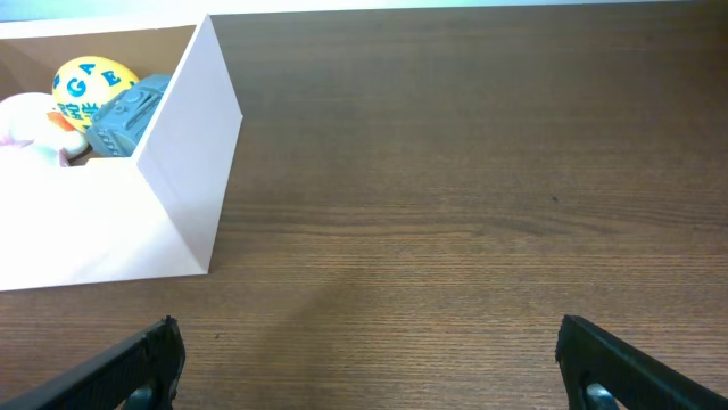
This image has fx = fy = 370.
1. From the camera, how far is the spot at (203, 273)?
By my estimate, the spot at (203, 273) is 0.253 m from the camera.
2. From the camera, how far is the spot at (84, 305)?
From where the picture was taken, the spot at (84, 305) is about 0.240 m away.
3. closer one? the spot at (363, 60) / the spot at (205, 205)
The nearer to the camera, of the spot at (363, 60) and the spot at (205, 205), is the spot at (205, 205).
